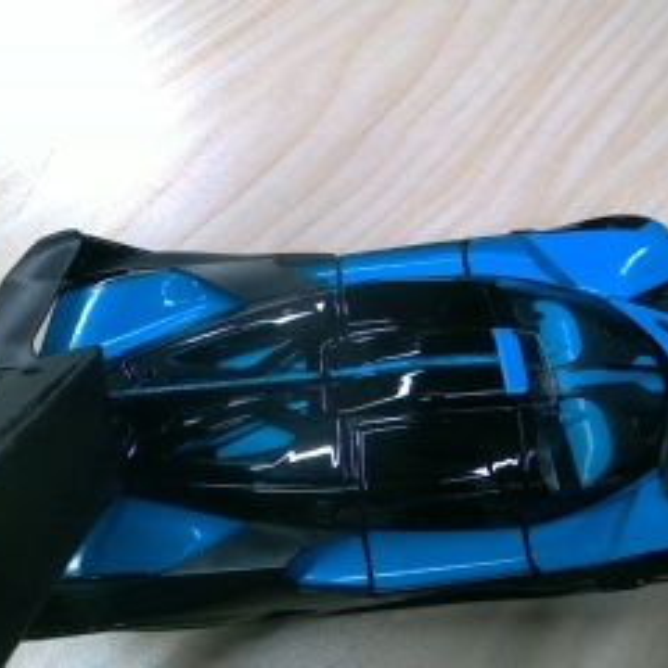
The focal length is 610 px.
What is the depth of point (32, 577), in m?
0.065
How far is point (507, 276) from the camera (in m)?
0.110
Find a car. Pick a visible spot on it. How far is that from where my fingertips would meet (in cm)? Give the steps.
Where the fingertips would meet: at (380, 374), depth ≈ 11.4 cm
Car: at (388, 407), depth ≈ 9.3 cm
Ahead = object depth − fingertip depth = 9.3 − 11.4 = -2.1 cm
Right of the fingertips ≈ 0.0 cm
Down from the fingertips ≈ 0.4 cm
Total distance = √(ahead² + right² + down²) = √((-2.1)² + 0.0² + 0.4²) = 2.1 cm
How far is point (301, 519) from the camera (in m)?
0.090
